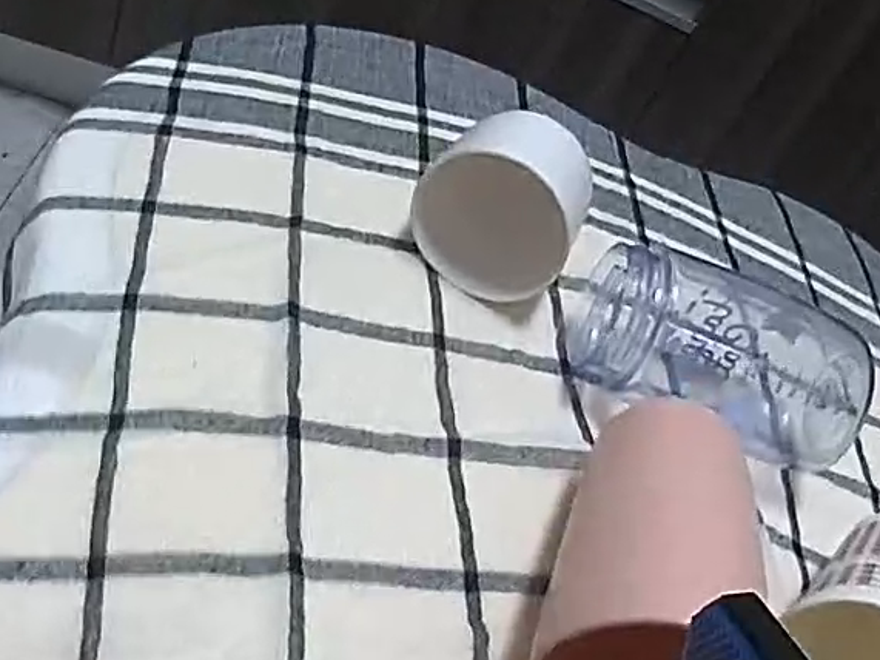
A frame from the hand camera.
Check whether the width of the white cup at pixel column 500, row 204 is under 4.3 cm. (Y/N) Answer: N.
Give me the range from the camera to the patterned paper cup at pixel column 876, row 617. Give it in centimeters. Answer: 26.4 cm.
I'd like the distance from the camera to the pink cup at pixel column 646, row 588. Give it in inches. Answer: 9.6 in.
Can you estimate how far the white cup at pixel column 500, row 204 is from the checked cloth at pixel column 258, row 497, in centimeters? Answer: 15.7 cm.
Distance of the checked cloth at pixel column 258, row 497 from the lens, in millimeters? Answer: 304 mm.
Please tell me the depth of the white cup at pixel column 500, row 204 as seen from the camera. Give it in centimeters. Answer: 37.3 cm.
